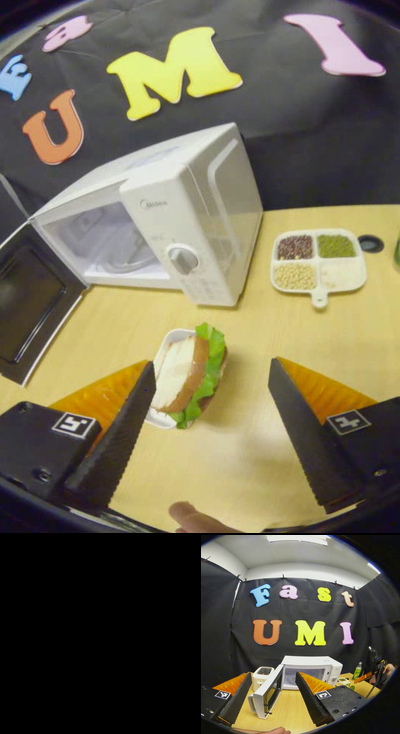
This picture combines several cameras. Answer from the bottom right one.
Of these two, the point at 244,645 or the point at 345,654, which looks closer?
the point at 244,645

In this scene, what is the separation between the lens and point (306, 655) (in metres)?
0.896

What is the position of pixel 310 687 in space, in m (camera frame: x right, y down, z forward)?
(0.018, 0.076, 0.094)

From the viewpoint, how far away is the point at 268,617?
2.853 feet

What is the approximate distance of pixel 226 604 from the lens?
2.060ft

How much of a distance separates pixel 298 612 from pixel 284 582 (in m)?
0.498

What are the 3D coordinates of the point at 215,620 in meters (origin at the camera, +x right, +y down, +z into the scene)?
(-0.754, -0.155, 0.517)

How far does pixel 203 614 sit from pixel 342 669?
1586 mm

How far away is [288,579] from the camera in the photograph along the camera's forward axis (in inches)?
37.67

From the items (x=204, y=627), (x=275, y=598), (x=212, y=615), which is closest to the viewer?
(x=204, y=627)

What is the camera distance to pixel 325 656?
75.5 centimetres

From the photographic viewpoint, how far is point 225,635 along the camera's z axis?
2.082 feet

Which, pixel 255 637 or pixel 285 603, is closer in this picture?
pixel 255 637

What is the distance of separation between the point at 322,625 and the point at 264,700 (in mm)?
917

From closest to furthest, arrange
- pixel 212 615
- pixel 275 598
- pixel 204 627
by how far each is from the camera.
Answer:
1. pixel 204 627
2. pixel 212 615
3. pixel 275 598

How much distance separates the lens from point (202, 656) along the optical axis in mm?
366

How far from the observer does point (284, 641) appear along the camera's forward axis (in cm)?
87.2

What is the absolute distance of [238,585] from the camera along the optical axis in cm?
77.4

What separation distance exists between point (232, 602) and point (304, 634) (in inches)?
35.30

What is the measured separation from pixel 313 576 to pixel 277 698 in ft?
5.392

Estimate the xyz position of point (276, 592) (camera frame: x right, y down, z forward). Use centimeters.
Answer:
(-24.8, -56.8, 91.7)

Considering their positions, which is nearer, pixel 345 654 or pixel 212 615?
pixel 212 615

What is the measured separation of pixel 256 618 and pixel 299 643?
53.7 cm
